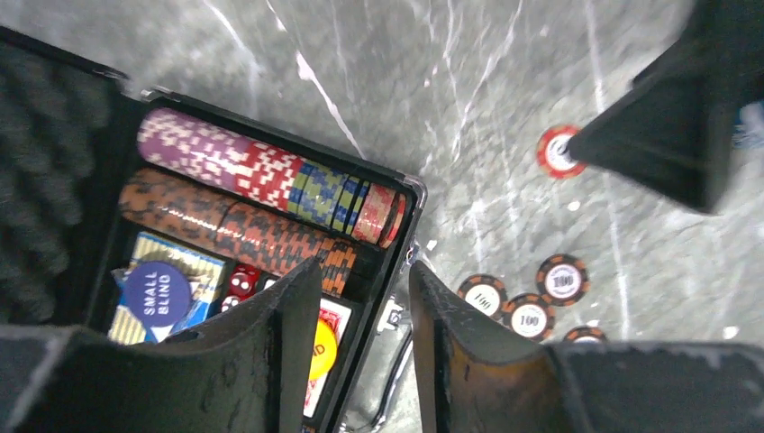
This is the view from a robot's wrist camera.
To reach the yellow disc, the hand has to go left.
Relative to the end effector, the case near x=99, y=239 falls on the left.
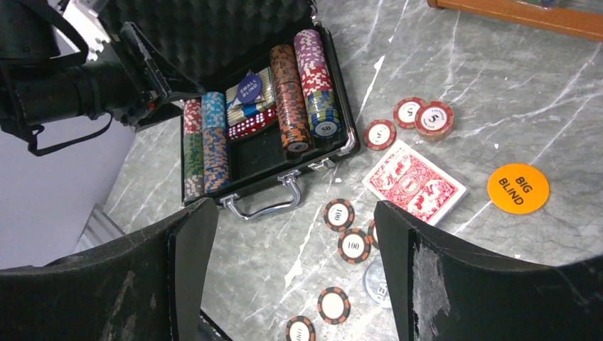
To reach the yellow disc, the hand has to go right.
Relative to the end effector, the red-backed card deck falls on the right.
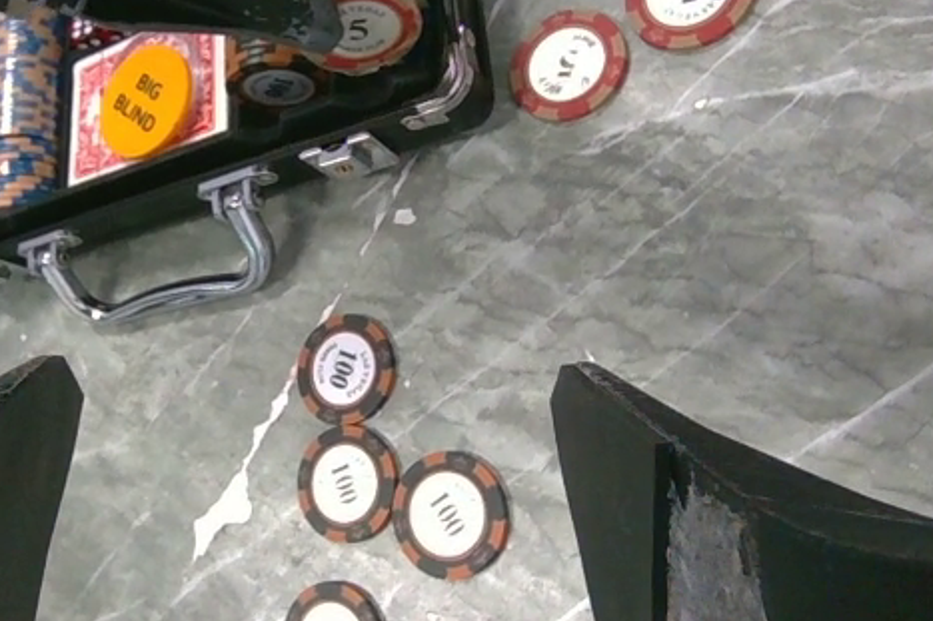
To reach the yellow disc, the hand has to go left.
